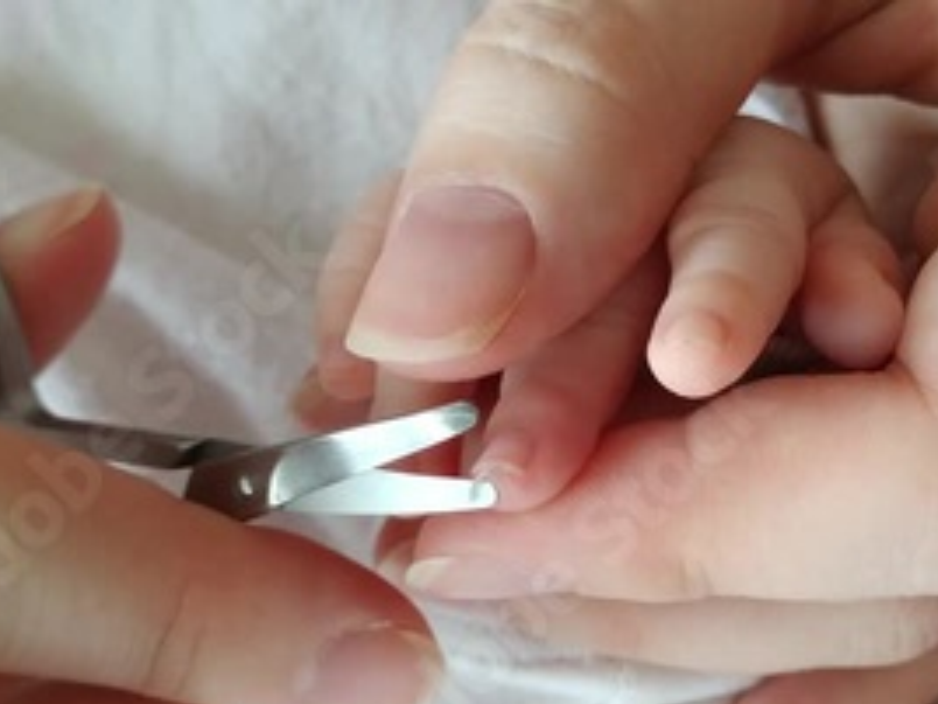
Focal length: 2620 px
physical length of the scissor blade near (316, 460) ... 2.6cm.
the scissor blade near (316, 460) measured width ... 0.5cm.
the scissor handle near (22, 369) depth value ... 25.5cm.
the scissor blade near (316, 460) depth estimate ... 23.0cm.
